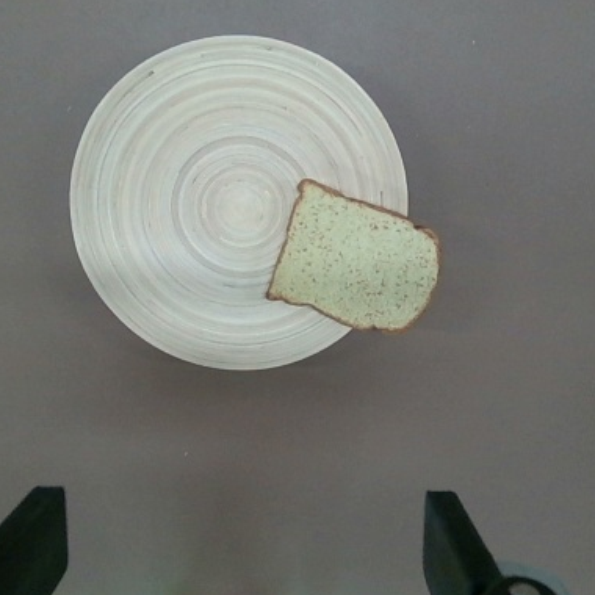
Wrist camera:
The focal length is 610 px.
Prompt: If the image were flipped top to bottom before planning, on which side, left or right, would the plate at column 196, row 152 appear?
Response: left

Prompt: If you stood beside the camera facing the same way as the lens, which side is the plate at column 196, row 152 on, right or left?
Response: left

